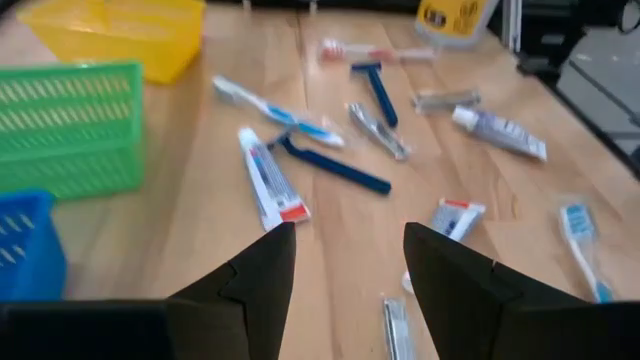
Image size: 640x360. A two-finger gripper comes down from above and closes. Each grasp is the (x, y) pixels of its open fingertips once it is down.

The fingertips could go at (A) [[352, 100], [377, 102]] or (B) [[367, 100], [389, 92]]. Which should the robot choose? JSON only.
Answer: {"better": "B", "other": "finger_hits_object"}

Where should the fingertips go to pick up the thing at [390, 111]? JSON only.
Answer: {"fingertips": [[362, 91], [390, 93]]}

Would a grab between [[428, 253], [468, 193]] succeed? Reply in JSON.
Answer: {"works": true}

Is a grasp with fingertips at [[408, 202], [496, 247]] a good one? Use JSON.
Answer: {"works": true}

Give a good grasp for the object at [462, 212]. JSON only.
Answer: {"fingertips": [[424, 208], [481, 236]]}

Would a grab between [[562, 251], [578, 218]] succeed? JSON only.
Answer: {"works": false, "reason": "slips"}

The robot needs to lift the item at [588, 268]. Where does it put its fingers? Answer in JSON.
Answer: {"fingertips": [[550, 237], [597, 241]]}

